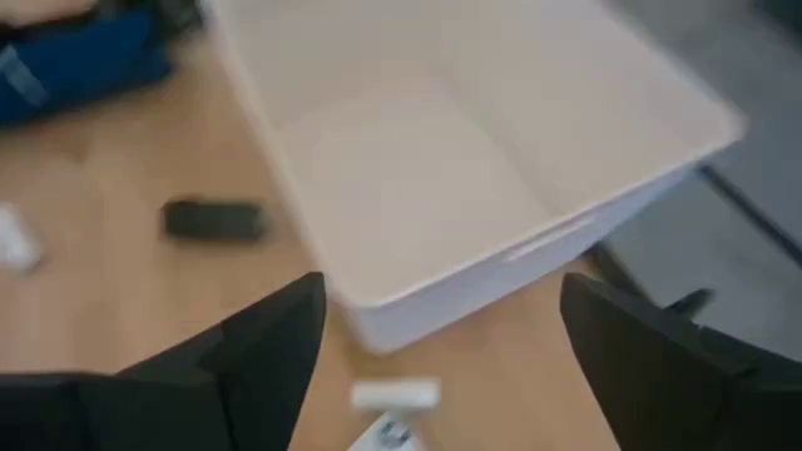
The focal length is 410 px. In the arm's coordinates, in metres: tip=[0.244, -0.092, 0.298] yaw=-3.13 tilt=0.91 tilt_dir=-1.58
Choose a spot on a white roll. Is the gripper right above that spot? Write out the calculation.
White roll: at (391, 393)
Spot straight below the gripper: (402, 419)
Offset right in the image ≈ -0.011 m
Offset up in the image ≈ 0.018 m
Image right, in the arm's axes = (cos(yaw), sin(yaw)) = (cos(-3.13), sin(-3.13)) = (-1.000, -0.012)
Image up, in the arm's axes = (-sin(yaw), cos(yaw)) = (0.012, -1.000)
Move = offset right × image right + offset up × image up = -0.011 × (-1.000, -0.012) + 0.018 × (0.012, -1.000) = (0.011, -0.018) m
Target = tip + move = (0.244, -0.092) + (0.011, -0.018) = (0.255, -0.110) m
Distance to move = √(0.011² + (-0.018)²) = 0.021 m
Lined up (within 0.02 m)? 0.021 ≥ 0.02, so no
